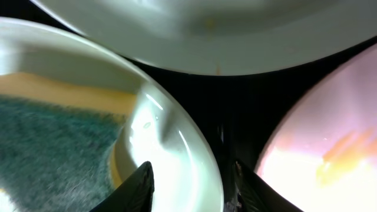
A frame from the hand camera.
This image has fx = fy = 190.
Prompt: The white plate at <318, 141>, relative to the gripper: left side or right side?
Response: Right.

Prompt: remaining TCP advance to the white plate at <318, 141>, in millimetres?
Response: 7 millimetres.

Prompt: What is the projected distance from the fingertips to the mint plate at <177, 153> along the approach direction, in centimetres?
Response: 1.7 centimetres.

